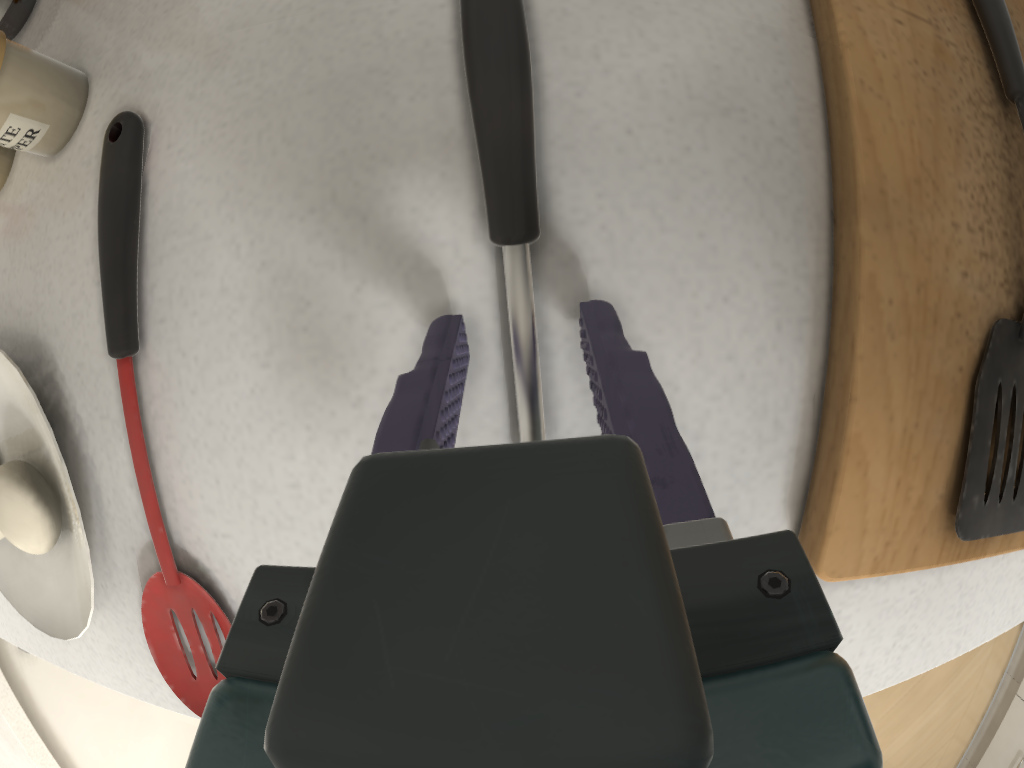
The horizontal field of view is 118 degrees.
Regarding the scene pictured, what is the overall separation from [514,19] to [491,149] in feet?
0.18

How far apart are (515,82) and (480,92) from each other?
1.3 centimetres

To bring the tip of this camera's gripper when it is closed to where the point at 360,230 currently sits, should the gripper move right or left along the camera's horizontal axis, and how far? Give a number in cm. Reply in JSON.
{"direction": "left", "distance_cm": 6.2}

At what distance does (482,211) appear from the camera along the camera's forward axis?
175 mm

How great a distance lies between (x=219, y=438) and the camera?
0.19 meters

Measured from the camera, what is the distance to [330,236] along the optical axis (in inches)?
7.05

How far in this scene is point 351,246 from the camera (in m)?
0.18

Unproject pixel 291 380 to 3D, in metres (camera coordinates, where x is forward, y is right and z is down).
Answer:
(0.188, -0.089, -0.001)

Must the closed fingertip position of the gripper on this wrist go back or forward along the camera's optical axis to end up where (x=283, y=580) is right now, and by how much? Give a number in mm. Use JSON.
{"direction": "back", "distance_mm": 104}

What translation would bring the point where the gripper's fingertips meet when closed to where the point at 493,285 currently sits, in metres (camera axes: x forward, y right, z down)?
(0.010, -0.011, -0.017)

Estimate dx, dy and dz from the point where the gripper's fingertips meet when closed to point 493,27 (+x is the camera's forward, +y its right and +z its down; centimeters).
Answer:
(-1.8, -1.1, -11.2)

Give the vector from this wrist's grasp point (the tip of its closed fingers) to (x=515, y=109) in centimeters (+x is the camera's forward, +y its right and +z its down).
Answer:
(-1.3, -0.3, -7.7)

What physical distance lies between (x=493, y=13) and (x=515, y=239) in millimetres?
90

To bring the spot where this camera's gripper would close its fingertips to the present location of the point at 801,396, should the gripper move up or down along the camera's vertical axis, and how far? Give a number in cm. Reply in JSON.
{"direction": "down", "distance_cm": 2.3}

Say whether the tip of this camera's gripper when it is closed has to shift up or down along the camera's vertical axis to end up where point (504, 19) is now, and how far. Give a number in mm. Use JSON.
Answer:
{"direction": "up", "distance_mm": 116}

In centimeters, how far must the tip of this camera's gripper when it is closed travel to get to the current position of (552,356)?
1.9

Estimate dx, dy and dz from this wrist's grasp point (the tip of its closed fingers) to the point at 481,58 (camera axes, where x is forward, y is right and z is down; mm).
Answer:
(-16, -15, -99)

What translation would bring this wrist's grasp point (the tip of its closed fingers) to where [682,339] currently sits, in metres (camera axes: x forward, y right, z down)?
(0.009, 0.059, 0.002)

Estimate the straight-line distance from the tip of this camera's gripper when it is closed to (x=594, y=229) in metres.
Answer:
0.05

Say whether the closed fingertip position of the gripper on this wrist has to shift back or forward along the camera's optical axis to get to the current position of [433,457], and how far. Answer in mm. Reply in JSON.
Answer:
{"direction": "back", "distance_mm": 117}
